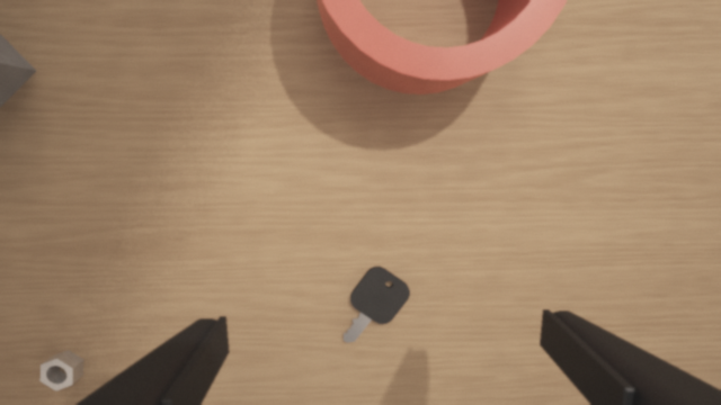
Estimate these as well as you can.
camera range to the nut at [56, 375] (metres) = 0.202
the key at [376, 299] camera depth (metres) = 0.202
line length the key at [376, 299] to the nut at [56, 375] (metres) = 0.174
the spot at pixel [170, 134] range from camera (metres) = 0.187
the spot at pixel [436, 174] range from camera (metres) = 0.196
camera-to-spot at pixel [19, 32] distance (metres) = 0.177
